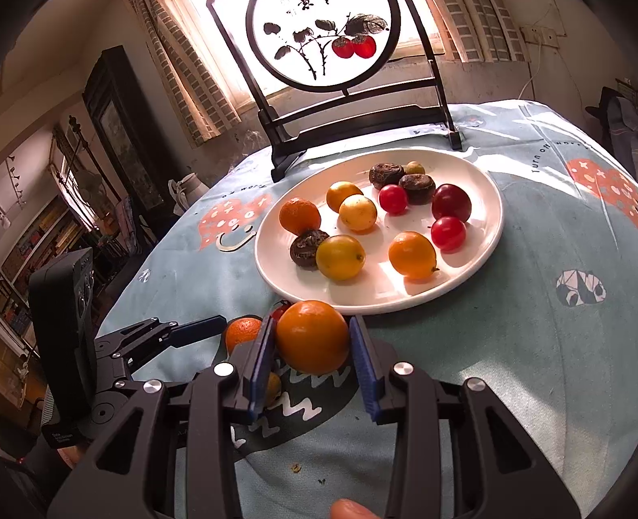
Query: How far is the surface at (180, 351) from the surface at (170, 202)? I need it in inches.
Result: about 58.6 inches
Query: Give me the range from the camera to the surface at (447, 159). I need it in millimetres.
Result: about 253 millimetres
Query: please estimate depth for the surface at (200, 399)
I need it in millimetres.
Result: about 58 millimetres
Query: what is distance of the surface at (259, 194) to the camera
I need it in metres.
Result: about 0.438 metres
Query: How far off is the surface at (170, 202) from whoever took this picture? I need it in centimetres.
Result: about 138.2 centimetres
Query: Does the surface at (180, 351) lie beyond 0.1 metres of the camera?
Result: yes
